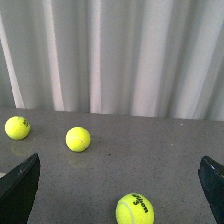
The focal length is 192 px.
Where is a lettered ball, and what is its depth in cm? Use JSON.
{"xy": [134, 211], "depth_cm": 30.8}
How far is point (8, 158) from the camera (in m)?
0.505
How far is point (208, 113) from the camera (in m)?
0.742
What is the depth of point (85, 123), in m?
0.665
